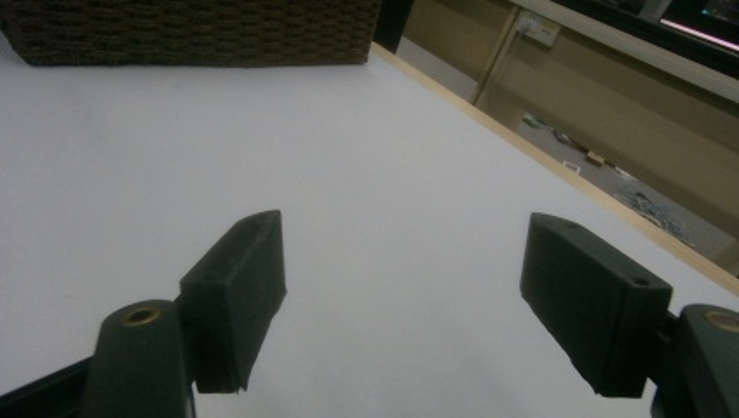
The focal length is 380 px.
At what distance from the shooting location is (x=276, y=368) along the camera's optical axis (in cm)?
18.0

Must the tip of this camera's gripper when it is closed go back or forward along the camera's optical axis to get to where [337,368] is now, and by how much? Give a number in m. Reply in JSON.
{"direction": "forward", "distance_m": 0.075}

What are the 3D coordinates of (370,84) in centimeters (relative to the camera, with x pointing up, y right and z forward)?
(15.8, 0.1, 48.2)

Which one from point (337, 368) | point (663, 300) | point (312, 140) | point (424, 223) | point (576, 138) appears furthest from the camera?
point (576, 138)

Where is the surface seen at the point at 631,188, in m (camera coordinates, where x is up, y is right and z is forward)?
(0.095, 1.267, 1.816)

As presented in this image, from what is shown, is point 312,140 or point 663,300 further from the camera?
point 312,140

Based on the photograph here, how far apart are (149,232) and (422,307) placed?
16.8cm

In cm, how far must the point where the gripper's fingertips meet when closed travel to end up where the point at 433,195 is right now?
22.3

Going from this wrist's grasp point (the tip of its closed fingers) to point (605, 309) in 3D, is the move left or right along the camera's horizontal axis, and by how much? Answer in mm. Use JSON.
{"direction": "right", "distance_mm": 36}

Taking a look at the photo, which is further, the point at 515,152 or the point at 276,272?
the point at 515,152

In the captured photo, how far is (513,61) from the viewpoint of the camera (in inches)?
54.32

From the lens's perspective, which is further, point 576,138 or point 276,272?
point 576,138

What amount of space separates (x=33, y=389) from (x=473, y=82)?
1601 millimetres

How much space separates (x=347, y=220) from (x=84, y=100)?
0.231 metres

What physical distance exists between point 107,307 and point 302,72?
1.148ft

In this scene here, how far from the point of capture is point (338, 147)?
1.145 ft

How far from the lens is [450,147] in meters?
0.411

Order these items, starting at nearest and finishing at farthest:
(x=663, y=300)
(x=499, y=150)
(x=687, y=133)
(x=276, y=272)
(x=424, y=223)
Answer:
(x=663, y=300), (x=276, y=272), (x=424, y=223), (x=499, y=150), (x=687, y=133)

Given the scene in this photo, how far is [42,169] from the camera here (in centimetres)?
23.3

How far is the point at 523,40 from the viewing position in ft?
4.352

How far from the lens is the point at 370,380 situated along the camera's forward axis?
187 millimetres

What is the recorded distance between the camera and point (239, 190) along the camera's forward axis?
0.268 metres

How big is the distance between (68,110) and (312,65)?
0.271m

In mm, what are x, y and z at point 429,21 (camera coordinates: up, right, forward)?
(761, 245, 1535)

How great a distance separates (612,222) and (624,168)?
1.120m

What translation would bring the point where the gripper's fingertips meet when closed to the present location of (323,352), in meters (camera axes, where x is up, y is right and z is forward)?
(-0.067, -0.032, 0.080)

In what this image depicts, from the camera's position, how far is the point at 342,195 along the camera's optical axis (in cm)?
29.5
